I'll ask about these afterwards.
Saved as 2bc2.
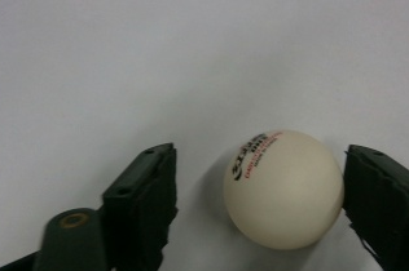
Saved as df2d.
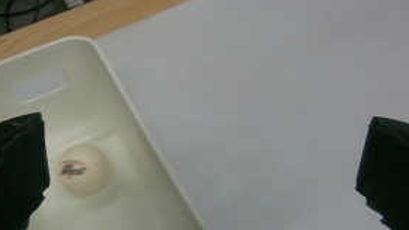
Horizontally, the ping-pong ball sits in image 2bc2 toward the right.
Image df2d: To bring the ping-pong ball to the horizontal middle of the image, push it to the right.
